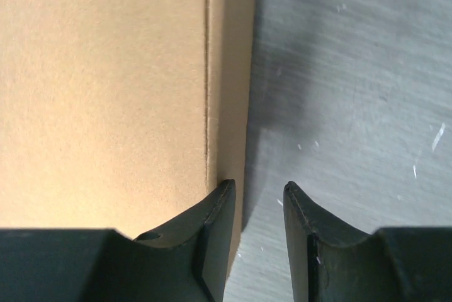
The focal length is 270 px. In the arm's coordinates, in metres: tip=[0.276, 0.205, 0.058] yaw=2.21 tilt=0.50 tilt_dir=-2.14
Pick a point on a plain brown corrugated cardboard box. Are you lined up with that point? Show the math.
Plain brown corrugated cardboard box: at (123, 71)
Spot straight below the gripper: (270, 153)
Gap right in the picture ≈ -0.059 m
Gap up in the picture ≈ 0.061 m
Picture right, in the arm's axes = (cos(yaw), sin(yaw)) = (cos(2.21), sin(2.21)) = (-0.597, 0.803)
Picture up, in the arm's axes = (-sin(yaw), cos(yaw)) = (-0.803, -0.597)
Move = gap right × picture right + gap up × picture up = -0.059 × (-0.597, 0.803) + 0.061 × (-0.803, -0.597) = (-0.014, -0.084) m
Goal = tip + move = (0.276, 0.205) + (-0.014, -0.084) = (0.262, 0.121) m
Distance to move = √((-0.014)² + (-0.084)²) = 0.085 m
Lined up (within 0.02 m)? 0.085 ≥ 0.02, so no
